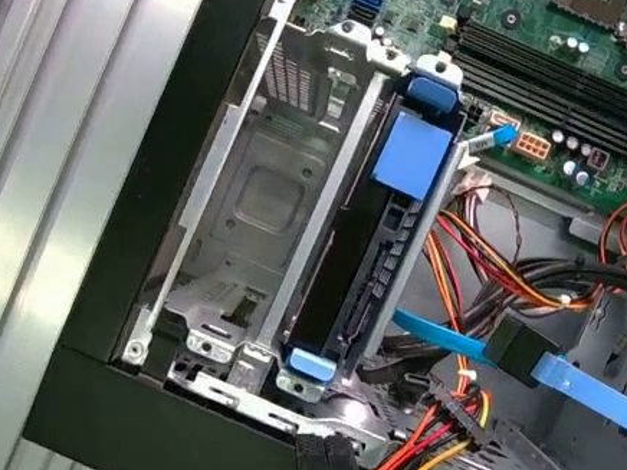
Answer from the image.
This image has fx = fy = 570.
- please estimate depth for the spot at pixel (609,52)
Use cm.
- 34.6 centimetres
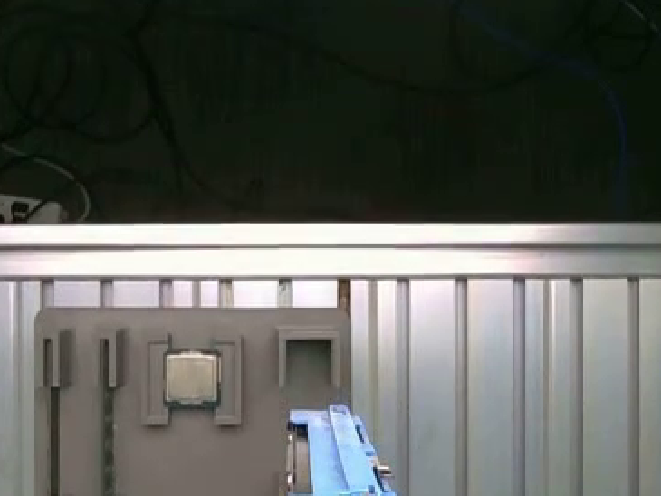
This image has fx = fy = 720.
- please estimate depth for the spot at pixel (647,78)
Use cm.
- 137.8 centimetres
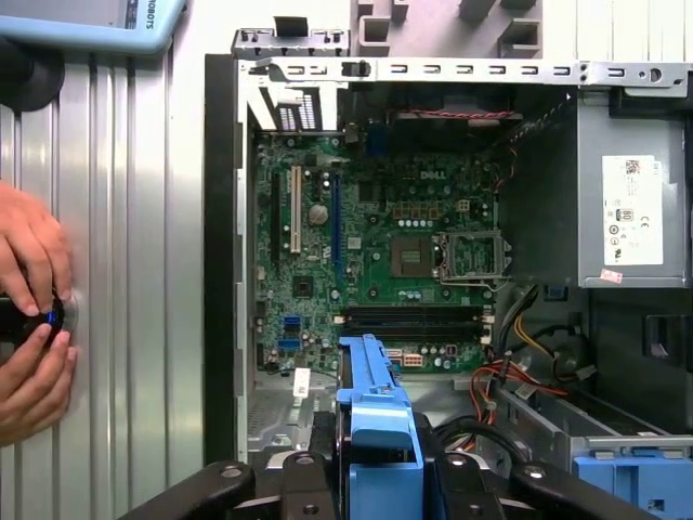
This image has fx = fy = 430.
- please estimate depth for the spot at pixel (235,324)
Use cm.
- 28.3 centimetres
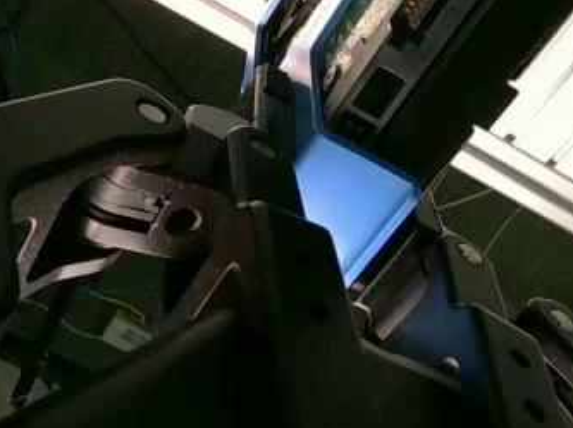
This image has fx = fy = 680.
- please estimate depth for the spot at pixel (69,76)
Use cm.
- 135.0 centimetres
